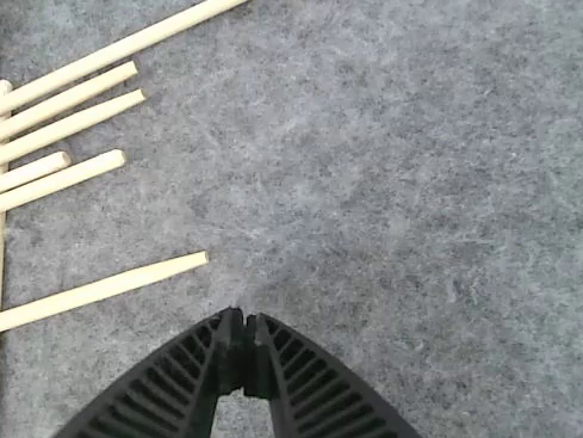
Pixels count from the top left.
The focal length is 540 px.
**Question:** How far does the surface at <237, 196> sit from the surface at <172, 421> in inches? Leave out the unit.
**Answer:** 3.6

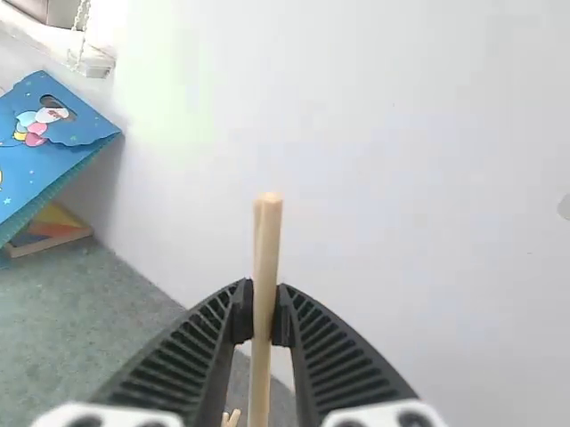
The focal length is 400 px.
**Question:** How far does the surface at <250, 237> sit from the surface at <432, 318> in inches? Leave out the unit.
**Answer:** 8.6

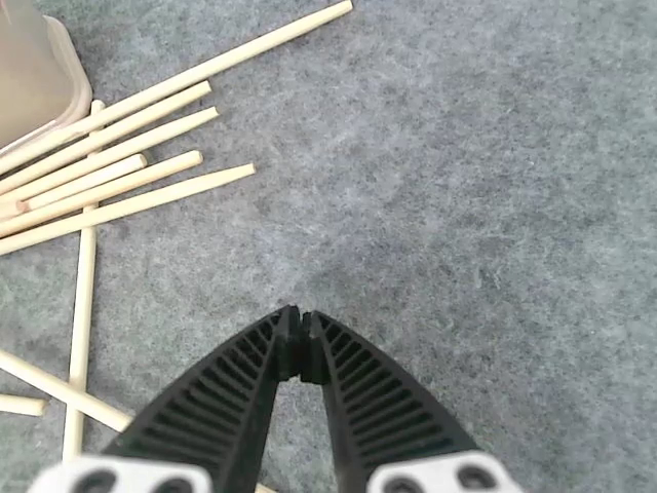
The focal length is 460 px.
**Question:** How far does the surface at <238, 114> sit from the surface at <570, 429> in inches? Leave out the unit.
**Answer:** 6.4

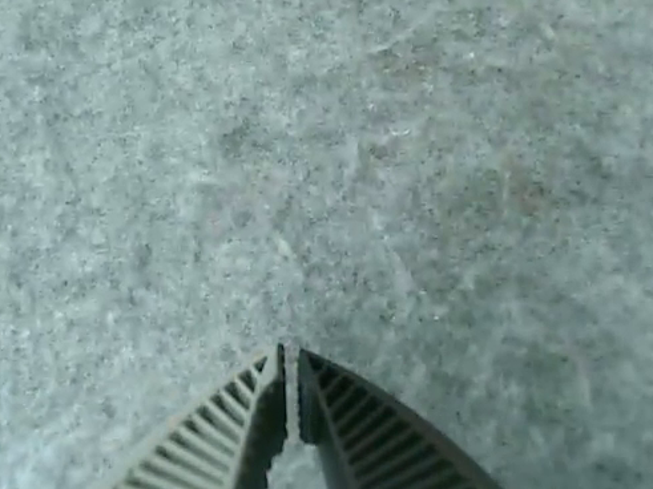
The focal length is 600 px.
**Question:** How far does the surface at <137, 53> sit from the surface at <100, 386> in inches? Leave out the unit.
**Answer:** 3.8

